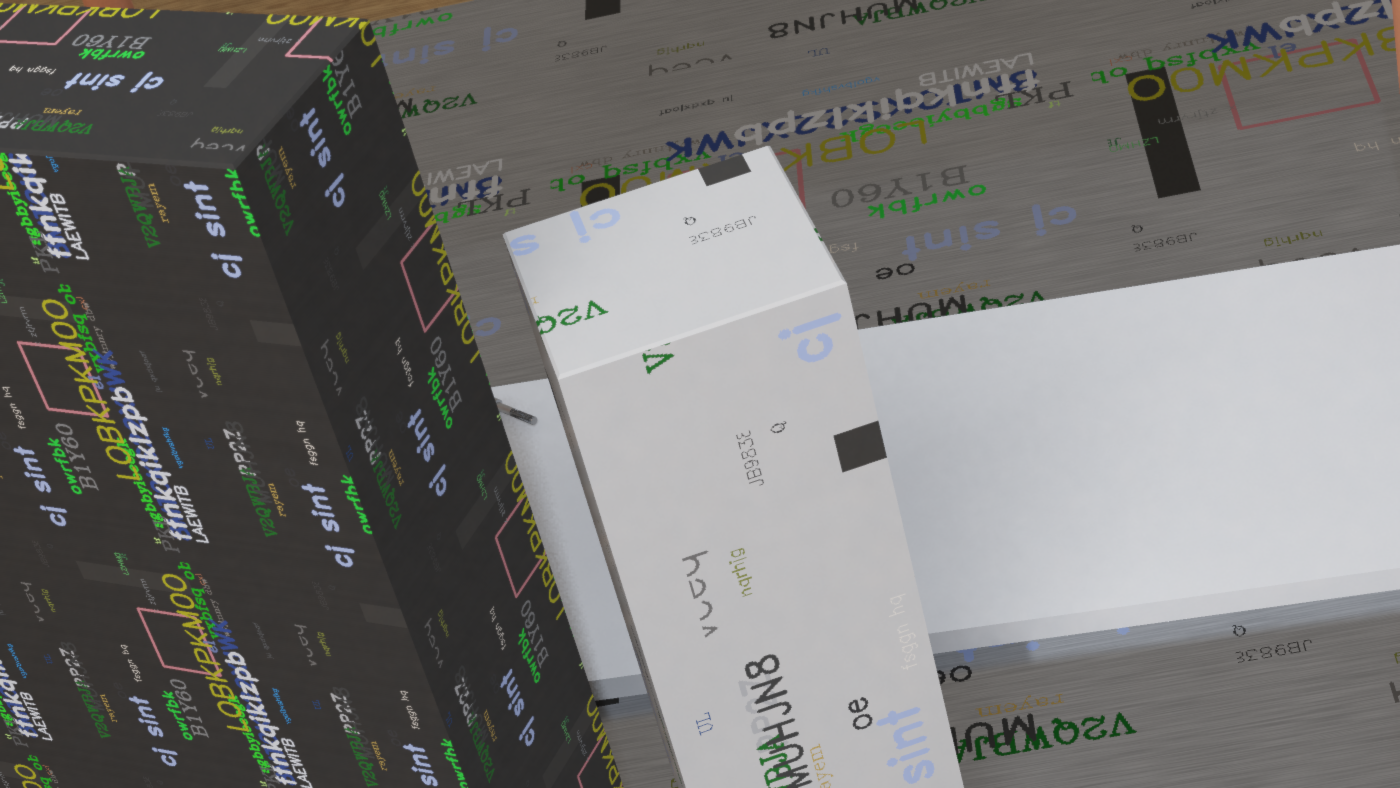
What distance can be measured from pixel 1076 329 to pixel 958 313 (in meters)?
0.050

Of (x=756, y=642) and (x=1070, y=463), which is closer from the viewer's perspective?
(x=756, y=642)

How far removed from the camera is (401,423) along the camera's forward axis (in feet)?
2.089

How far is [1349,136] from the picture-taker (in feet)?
3.319

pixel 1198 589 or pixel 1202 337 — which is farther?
pixel 1202 337

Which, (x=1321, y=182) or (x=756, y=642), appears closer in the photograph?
(x=756, y=642)

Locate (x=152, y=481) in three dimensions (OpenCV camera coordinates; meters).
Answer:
(-0.123, 0.020, 0.652)

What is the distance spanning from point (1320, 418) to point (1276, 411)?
1.4 cm

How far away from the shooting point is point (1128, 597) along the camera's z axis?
84.0 cm

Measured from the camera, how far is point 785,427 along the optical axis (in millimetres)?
697

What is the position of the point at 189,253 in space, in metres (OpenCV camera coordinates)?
(-0.105, -0.029, 0.596)

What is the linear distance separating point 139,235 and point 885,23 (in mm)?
585

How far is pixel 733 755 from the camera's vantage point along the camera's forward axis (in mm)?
751

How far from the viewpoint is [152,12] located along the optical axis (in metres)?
0.634

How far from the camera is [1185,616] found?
0.839 meters

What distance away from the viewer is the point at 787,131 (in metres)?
1.094

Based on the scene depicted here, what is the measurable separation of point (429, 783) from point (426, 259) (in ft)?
0.421
